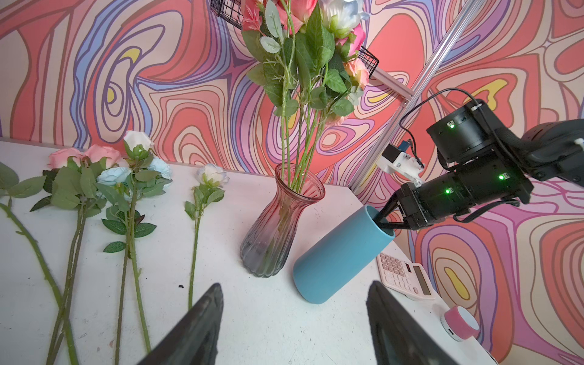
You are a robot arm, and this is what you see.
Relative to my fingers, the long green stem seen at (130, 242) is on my left.
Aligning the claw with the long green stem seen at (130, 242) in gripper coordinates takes 28.4 cm left and 16.5 cm down.
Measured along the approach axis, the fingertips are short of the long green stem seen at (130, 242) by 21.0 cm.
